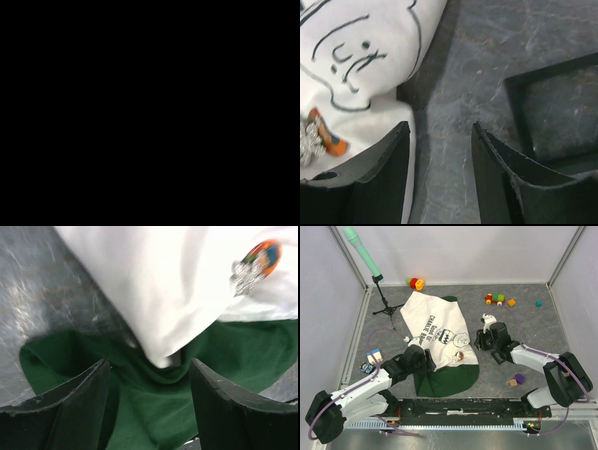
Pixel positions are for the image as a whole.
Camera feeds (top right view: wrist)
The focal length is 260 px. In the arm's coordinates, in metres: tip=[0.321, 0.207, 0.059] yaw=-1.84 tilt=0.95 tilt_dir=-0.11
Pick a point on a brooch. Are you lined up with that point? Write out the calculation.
Brooch: at (312, 138)
Going straight down, the gripper lands at: (455, 121)
Gap right in the picture ≈ -0.114 m
Gap up in the picture ≈ -0.014 m
Picture right, in the arm's axes = (cos(yaw), sin(yaw)) = (cos(-1.84), sin(-1.84)) = (-0.266, -0.964)
Picture up, in the arm's axes = (-sin(yaw), cos(yaw)) = (0.964, -0.266)
Move = gap right · picture right + gap up · picture up = -0.114 · (-0.266, -0.964) + (-0.014) · (0.964, -0.266) = (0.017, 0.114) m
New position = tip + move = (0.321, 0.207) + (0.017, 0.114) = (0.338, 0.321) m
Distance to move = √(0.017² + 0.114²) = 0.115 m
Lined up (within 0.02 m)? 0.115 ≥ 0.02, so no
